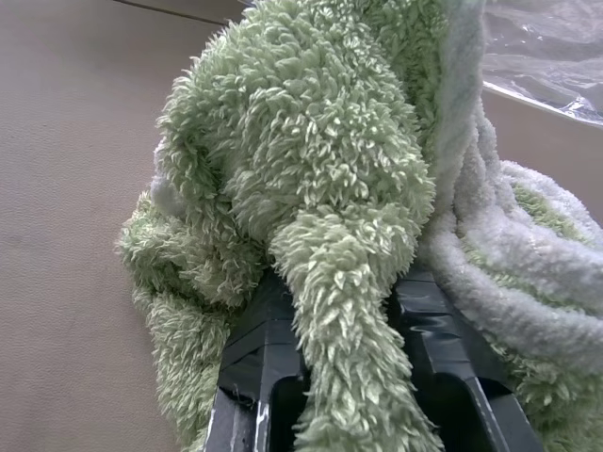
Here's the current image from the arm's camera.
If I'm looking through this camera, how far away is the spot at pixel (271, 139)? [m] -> 0.066 m.
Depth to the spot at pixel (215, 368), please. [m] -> 0.092 m.
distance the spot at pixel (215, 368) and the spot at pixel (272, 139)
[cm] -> 5.9 cm.
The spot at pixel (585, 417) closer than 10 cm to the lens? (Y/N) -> Y.
